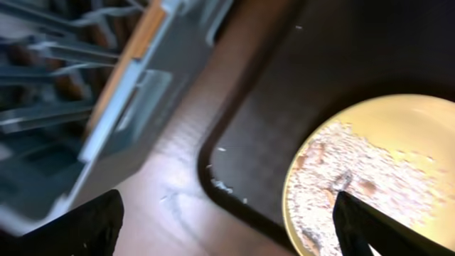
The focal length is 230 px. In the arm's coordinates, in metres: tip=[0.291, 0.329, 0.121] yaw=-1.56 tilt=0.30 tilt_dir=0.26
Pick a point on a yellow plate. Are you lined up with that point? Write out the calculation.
Yellow plate: pixel (405, 121)
Spot straight below the gripper: (236, 144)
Gap right in the picture ≈ 0.146 m
Gap up in the picture ≈ 0.026 m
Picture right, in the arm's axes = (cos(yaw), sin(yaw)) = (cos(-1.56), sin(-1.56)) = (0.011, -1.000)
Picture up, in the arm's axes = (-sin(yaw), cos(yaw)) = (1.000, 0.011)
Move = gap right * picture right + gap up * picture up = 0.146 * (0.011, -1.000) + 0.026 * (1.000, 0.011) = (0.028, -0.146) m
Target = tip + move = (0.291, 0.329) + (0.028, -0.146) = (0.319, 0.183) m
Distance to move = sqrt(0.028^2 + (-0.146)^2) = 0.149 m
Lined up (within 0.02 m)? 0.149 >= 0.02, so no
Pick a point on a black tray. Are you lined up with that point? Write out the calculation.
Black tray: pixel (364, 49)
Spot straight below the gripper: (236, 144)
Gap right in the picture ≈ 0.109 m
Gap up in the picture ≈ 0.088 m
Picture right, in the arm's axes = (cos(yaw), sin(yaw)) = (cos(-1.56), sin(-1.56)) = (0.011, -1.000)
Picture up, in the arm's axes = (-sin(yaw), cos(yaw)) = (1.000, 0.011)
Move = gap right * picture right + gap up * picture up = 0.109 * (0.011, -1.000) + 0.088 * (1.000, 0.011) = (0.089, -0.108) m
Target = tip + move = (0.291, 0.329) + (0.089, -0.108) = (0.380, 0.221) m
Distance to move = sqrt(0.089^2 + (-0.108)^2) = 0.140 m
Lined up (within 0.02 m)? 0.140 >= 0.02, so no
